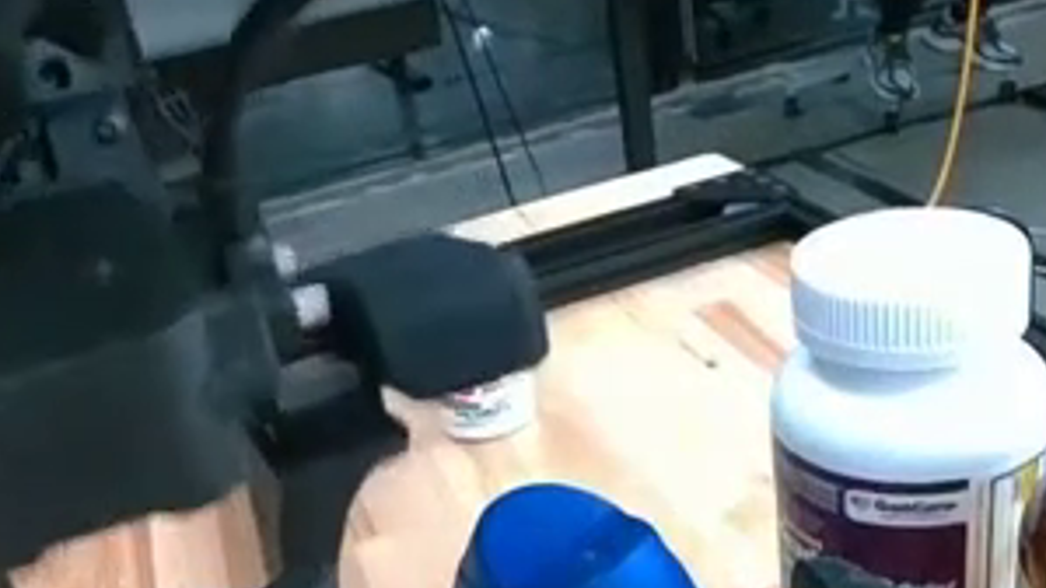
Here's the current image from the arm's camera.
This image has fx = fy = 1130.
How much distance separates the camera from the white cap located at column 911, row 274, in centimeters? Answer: Its depth is about 24.1 cm.
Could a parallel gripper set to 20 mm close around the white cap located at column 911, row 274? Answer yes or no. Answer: no
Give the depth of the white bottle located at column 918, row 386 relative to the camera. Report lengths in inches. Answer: Somewhere near 9.5 in.
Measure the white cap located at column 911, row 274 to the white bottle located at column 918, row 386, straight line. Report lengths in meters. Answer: They're about 0.024 m apart.
